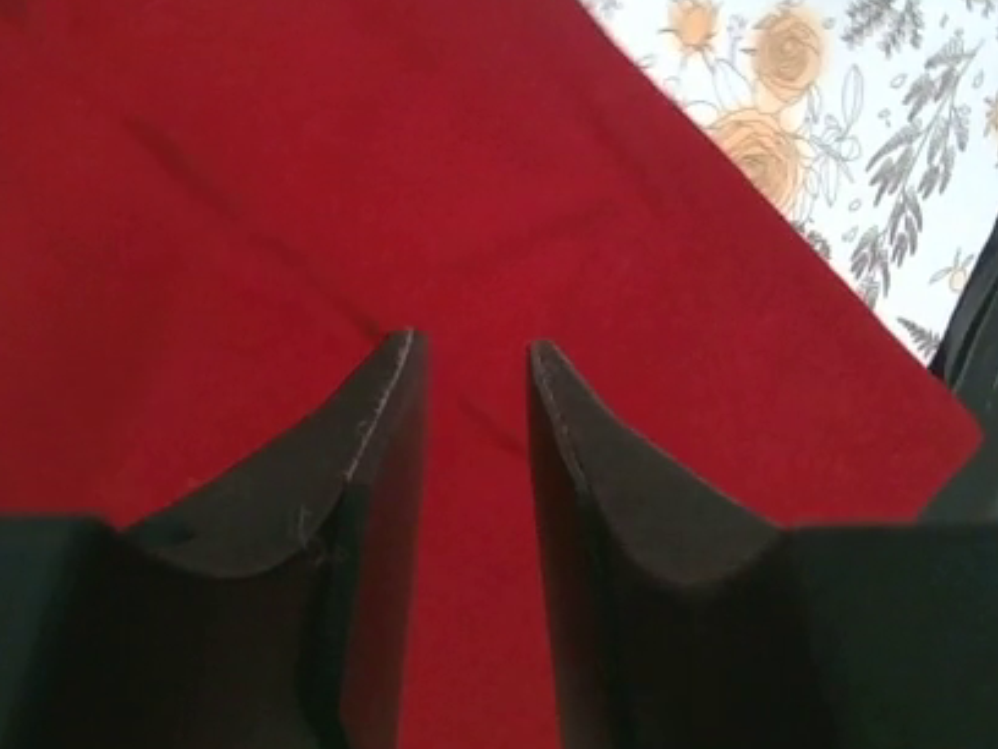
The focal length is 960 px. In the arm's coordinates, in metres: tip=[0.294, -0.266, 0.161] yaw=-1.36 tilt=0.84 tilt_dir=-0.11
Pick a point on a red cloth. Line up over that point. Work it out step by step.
Red cloth: at (140, 86)
Going straight down, the gripper lands at: (316, 263)
Offset right in the image: about -0.048 m
Offset up in the image: about 0.049 m
Image right, in the arm's axes = (cos(yaw), sin(yaw)) = (cos(-1.36), sin(-1.36)) = (0.209, -0.978)
Image up, in the arm's axes = (-sin(yaw), cos(yaw)) = (0.978, 0.209)
Move = offset right * image right + offset up * image up = -0.048 * (0.209, -0.978) + 0.049 * (0.978, 0.209) = (0.038, 0.057) m
New position = tip + move = (0.294, -0.266) + (0.038, 0.057) = (0.332, -0.209) m
Length of the move = sqrt(0.038^2 + 0.057^2) = 0.069 m
Lined up before moving (within 0.02 m)? 0.069 >= 0.02, so no
